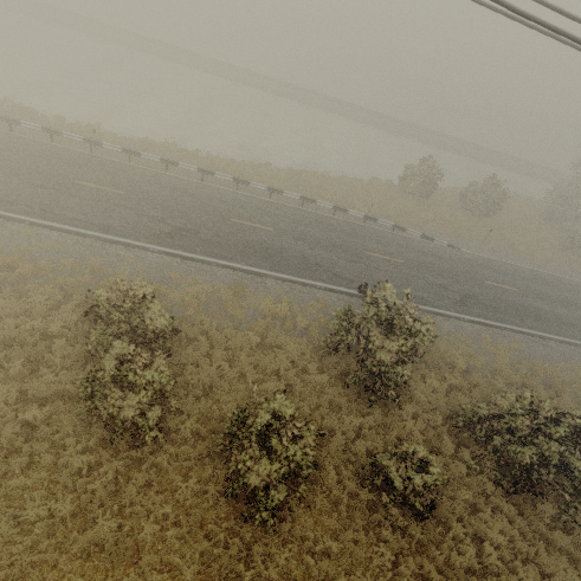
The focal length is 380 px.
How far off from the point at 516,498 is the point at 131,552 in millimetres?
10914

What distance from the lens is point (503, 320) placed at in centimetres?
1908

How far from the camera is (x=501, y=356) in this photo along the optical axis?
16657mm

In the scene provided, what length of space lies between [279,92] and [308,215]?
30431 millimetres

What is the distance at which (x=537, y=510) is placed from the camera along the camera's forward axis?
11.2m

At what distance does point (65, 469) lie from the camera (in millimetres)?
8749

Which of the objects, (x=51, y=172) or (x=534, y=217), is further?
(x=534, y=217)

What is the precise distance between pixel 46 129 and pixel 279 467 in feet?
69.9

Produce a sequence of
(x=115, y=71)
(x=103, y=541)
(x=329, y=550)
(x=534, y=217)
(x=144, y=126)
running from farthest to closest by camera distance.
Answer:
1. (x=115, y=71)
2. (x=534, y=217)
3. (x=144, y=126)
4. (x=329, y=550)
5. (x=103, y=541)

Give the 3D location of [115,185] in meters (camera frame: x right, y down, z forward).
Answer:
(-8.60, -5.18, 19.10)

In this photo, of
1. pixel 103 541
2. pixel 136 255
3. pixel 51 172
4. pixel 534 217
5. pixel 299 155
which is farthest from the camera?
pixel 534 217

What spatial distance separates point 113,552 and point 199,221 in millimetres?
13766

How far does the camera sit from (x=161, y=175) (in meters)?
21.3

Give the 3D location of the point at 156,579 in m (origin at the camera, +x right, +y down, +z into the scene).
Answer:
(-2.83, 6.16, 8.09)

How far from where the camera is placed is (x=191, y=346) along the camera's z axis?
479 inches

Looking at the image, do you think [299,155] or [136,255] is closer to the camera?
[136,255]

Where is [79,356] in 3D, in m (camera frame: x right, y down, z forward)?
(-6.24, 1.98, 11.48)

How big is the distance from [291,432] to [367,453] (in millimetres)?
3627
